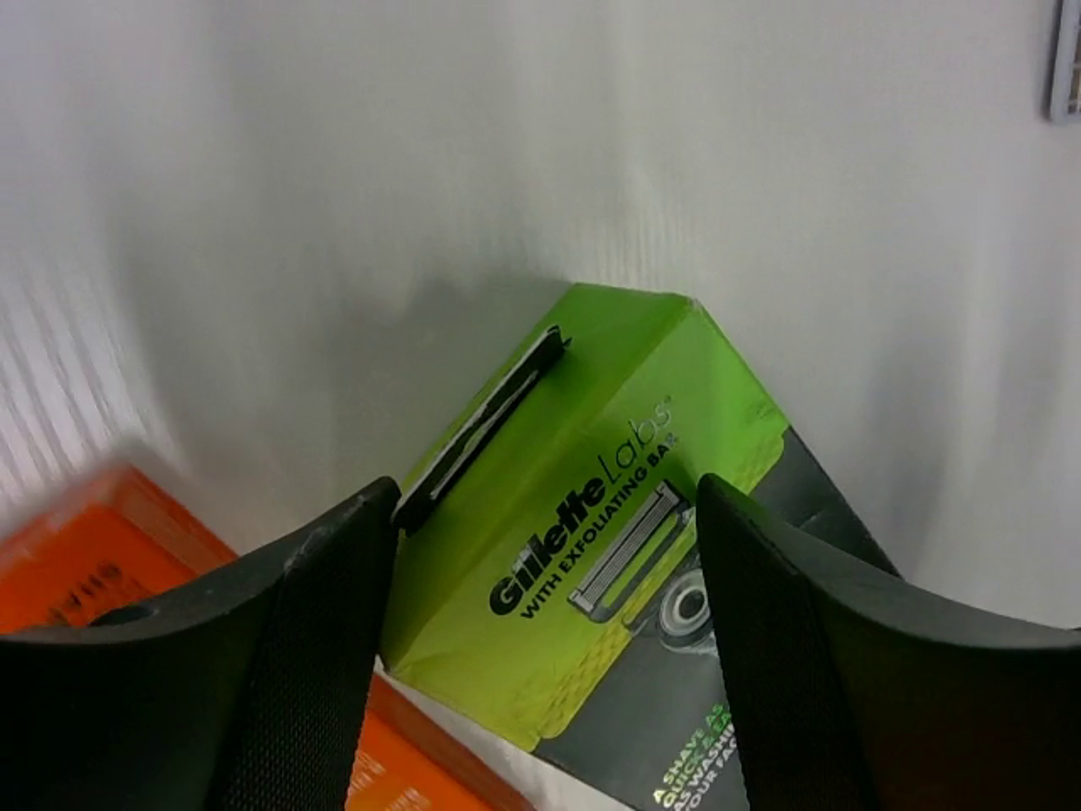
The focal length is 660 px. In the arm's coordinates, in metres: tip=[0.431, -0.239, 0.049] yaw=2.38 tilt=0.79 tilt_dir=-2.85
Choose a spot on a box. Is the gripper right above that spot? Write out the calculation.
Box: pixel (549, 609)
Going straight down, the gripper lands at: (542, 490)
Error right in the image ≈ -0.007 m
Error up in the image ≈ -0.019 m
Image right, in the arm's axes = (cos(yaw), sin(yaw)) = (cos(2.38), sin(2.38)) = (-0.724, 0.690)
Image up, in the arm's axes = (-sin(yaw), cos(yaw)) = (-0.690, -0.724)
Move = error right × image right + error up × image up = -0.007 × (-0.724, 0.690) + (-0.019) × (-0.690, -0.724) = (0.018, 0.009) m
New position = tip + move = (0.431, -0.239) + (0.018, 0.009) = (0.449, -0.230) m
Length of the move = √(0.018² + 0.009²) = 0.02012 m
Lined up (within 0.02 m)? 0.02012 ≥ 0.02, so no
